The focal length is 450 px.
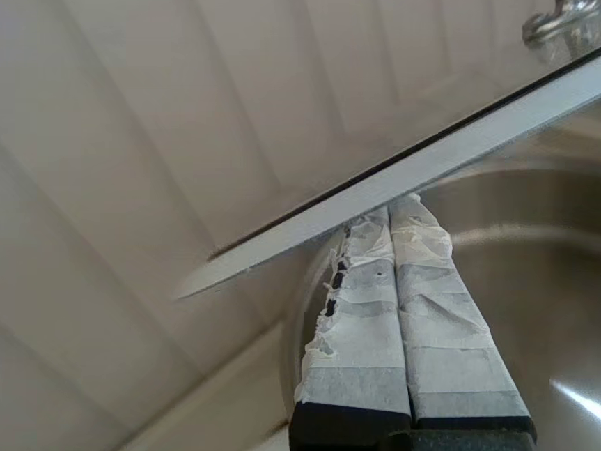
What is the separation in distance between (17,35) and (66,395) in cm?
25.3

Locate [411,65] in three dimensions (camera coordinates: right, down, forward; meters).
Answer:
(0.107, -0.153, 0.425)

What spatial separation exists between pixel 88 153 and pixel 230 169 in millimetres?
101

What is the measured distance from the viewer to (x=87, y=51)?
28.3 centimetres

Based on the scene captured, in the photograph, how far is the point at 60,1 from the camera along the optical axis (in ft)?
0.877

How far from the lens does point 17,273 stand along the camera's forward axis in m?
0.308

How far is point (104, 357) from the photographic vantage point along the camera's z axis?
1.192 feet

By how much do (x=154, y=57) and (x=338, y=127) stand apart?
166mm

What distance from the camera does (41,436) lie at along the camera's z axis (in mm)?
357

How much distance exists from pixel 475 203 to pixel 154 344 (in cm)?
30.1

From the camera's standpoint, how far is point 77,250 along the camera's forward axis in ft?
1.061

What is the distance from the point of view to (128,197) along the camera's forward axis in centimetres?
33.0

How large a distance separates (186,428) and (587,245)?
0.387m

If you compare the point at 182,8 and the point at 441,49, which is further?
the point at 441,49

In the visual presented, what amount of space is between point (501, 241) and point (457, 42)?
21.1 centimetres

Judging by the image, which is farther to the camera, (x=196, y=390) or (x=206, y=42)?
(x=196, y=390)

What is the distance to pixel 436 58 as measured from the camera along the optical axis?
1.447 ft

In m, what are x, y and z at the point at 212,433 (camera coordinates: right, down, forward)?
(-0.078, 0.186, 0.407)

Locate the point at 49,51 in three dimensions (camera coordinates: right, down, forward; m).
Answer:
(-0.142, -0.099, 0.273)

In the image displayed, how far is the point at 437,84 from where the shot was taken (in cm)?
45.4
